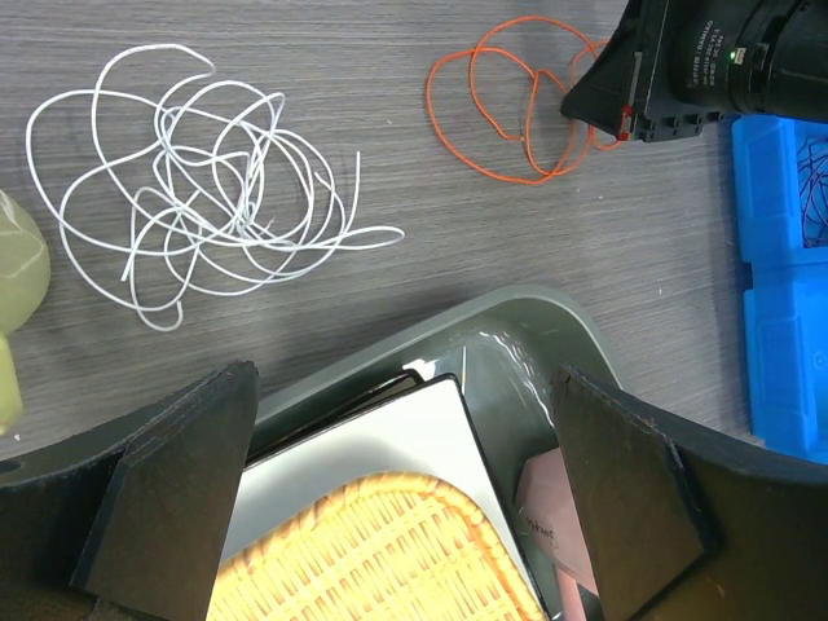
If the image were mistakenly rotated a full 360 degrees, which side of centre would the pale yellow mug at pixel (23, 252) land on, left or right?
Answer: left
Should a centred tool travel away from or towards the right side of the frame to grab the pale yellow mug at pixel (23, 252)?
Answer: away from
